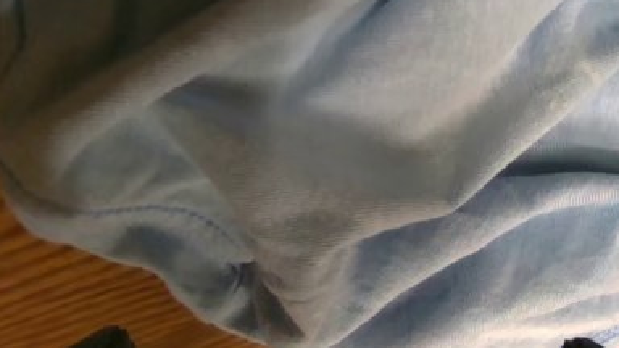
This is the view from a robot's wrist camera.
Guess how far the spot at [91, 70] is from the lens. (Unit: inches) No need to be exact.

5 inches

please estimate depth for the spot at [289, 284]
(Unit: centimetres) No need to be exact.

16 centimetres

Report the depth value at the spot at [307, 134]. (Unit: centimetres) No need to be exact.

14 centimetres

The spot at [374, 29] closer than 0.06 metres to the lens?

No

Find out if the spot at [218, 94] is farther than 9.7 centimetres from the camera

Yes

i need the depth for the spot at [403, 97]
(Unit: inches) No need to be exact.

5 inches

